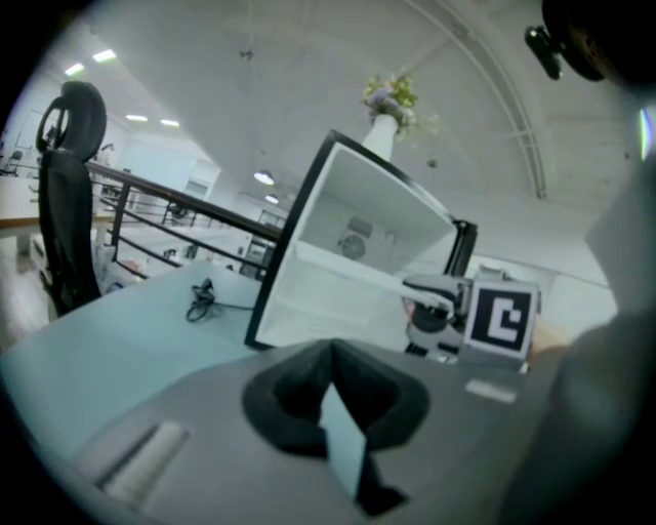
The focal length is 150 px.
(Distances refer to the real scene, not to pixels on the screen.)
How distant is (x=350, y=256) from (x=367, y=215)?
14.5cm

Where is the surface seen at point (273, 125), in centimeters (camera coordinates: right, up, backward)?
(-107.9, 262.4, -229.5)

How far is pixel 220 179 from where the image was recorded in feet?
12.171

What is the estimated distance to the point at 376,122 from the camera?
0.353 metres

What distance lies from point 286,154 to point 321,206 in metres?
3.611

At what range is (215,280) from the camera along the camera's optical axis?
0.477m

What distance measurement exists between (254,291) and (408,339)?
0.538 m

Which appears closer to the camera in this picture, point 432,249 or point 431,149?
point 432,249

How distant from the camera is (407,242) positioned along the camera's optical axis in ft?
1.587

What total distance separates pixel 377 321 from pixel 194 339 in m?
0.500

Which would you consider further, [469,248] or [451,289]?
[469,248]

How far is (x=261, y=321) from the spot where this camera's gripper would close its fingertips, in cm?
20.8

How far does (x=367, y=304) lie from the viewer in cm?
53.0

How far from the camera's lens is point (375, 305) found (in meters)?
0.530

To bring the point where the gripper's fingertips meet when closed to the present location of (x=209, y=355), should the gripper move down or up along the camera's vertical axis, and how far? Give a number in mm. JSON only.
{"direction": "down", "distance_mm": 117}

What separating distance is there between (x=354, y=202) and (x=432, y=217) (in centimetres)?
21.7

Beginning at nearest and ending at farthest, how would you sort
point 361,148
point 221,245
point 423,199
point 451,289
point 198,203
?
point 451,289 < point 361,148 < point 423,199 < point 198,203 < point 221,245

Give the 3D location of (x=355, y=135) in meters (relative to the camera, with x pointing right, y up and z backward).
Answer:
(0.448, 2.194, -2.226)

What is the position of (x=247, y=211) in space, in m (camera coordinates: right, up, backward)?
(-2.604, 1.599, -4.454)

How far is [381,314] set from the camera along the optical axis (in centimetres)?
48.3

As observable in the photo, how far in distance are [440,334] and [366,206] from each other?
38.2cm

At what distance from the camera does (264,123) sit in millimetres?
2250

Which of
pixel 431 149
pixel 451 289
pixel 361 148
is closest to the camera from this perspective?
pixel 451 289

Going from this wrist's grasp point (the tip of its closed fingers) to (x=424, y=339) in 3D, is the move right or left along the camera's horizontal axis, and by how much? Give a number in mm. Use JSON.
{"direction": "right", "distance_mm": 90}

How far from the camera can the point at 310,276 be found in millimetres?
470

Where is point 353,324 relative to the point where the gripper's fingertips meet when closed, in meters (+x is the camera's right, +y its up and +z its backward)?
(0.072, -0.159, -0.387)

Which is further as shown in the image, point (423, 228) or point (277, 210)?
point (277, 210)
